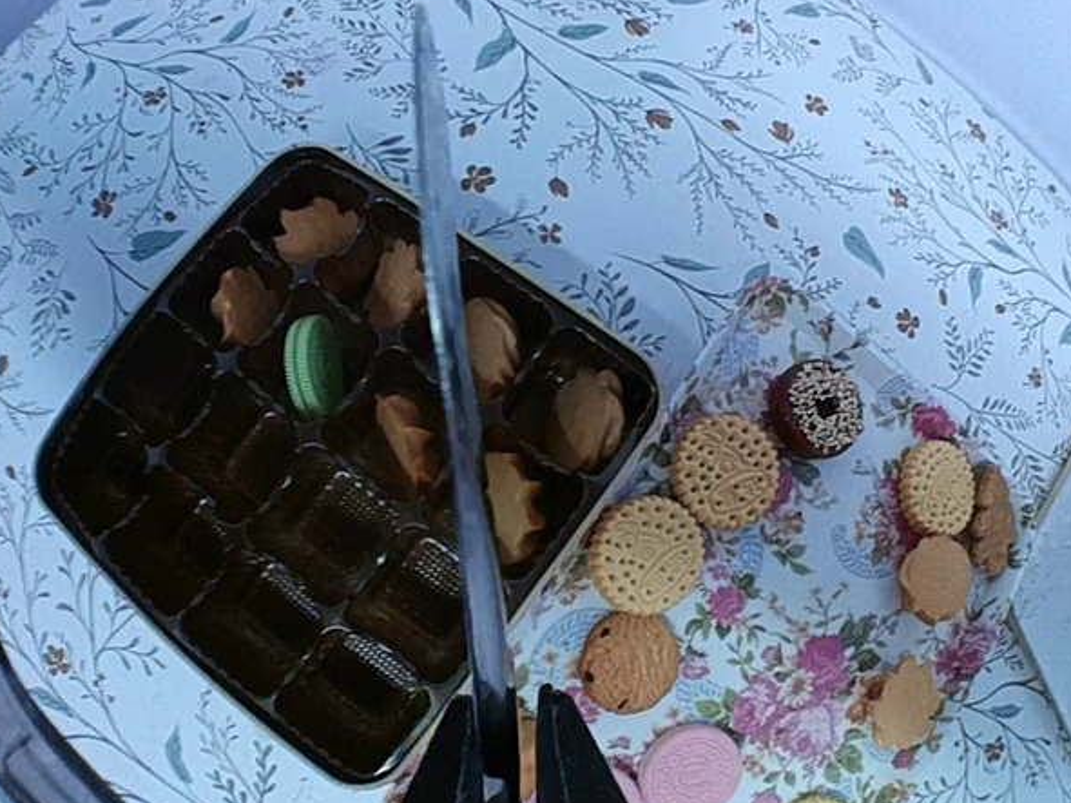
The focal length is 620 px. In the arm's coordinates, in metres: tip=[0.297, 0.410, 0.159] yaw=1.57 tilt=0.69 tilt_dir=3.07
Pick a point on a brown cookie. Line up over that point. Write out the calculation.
Brown cookie: at (629, 667)
Where the gripper would land: (490, 626)
Gap right in the picture ≈ 0.054 m
Gap up in the picture ≈ -0.019 m
Picture right, in the arm's axes = (cos(yaw), sin(yaw)) = (cos(1.57), sin(1.57)) = (0.001, 1.000)
Picture up, in the arm's axes = (-sin(yaw), cos(yaw)) = (-1.000, 0.001)
Move = gap right * picture right + gap up * picture up = 0.054 * (0.001, 1.000) + (-0.019) * (-1.000, 0.001) = (0.019, 0.054) m
Target = tip + move = (0.297, 0.410) + (0.019, 0.054) = (0.316, 0.464) m
Distance to move = sqrt(0.019^2 + 0.054^2) = 0.057 m
Lined up before moving (within 0.02 m)? 0.057 >= 0.02, so no
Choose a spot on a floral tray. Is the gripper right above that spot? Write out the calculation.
Floral tray: at (794, 619)
Where the gripper would land: (490, 626)
Gap right in the picture ≈ 0.132 m
Gap up in the picture ≈ -0.008 m
Picture right, in the arm's axes = (cos(yaw), sin(yaw)) = (cos(1.57), sin(1.57)) = (0.001, 1.000)
Picture up, in the arm's axes = (-sin(yaw), cos(yaw)) = (-1.000, 0.001)
Move = gap right * picture right + gap up * picture up = 0.132 * (0.001, 1.000) + (-0.008) * (-1.000, 0.001) = (0.008, 0.132) m
Target = tip + move = (0.297, 0.410) + (0.008, 0.132) = (0.305, 0.542) m
Distance to move = sqrt(0.008^2 + 0.132^2) = 0.132 m
Lined up (within 0.02 m)? 0.132 >= 0.02, so no
